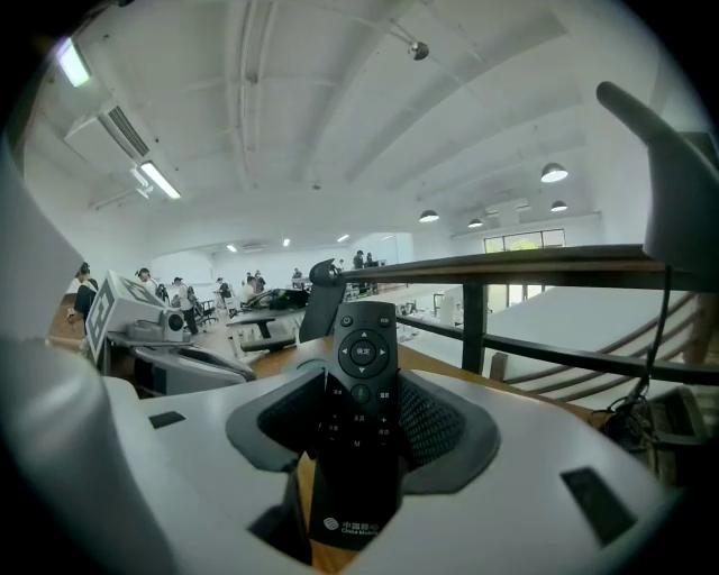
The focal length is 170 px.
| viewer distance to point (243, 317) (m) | 1.40 |
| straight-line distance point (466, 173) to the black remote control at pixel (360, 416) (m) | 5.84 |
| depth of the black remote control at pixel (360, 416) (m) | 0.09 |
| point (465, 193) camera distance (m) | 4.69 |
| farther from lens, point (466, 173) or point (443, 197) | point (443, 197) |
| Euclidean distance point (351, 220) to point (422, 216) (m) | 1.93 |
